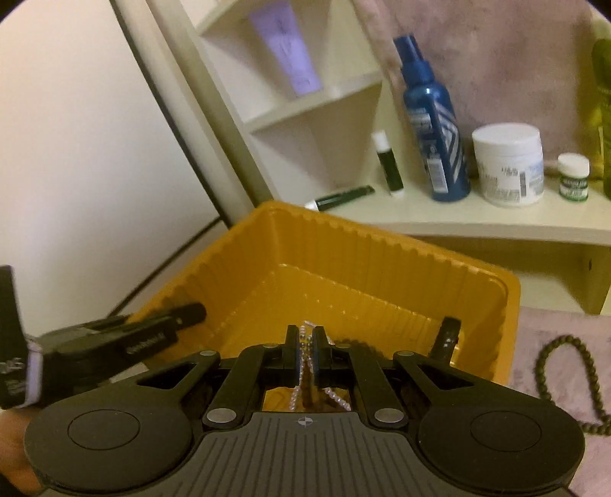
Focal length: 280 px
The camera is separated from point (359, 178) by 13.7in.
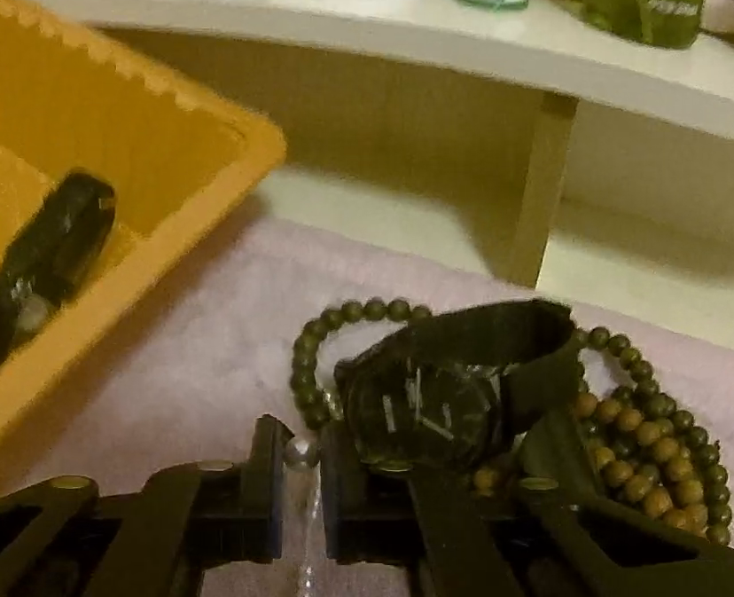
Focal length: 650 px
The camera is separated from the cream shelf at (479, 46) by 8.0in.
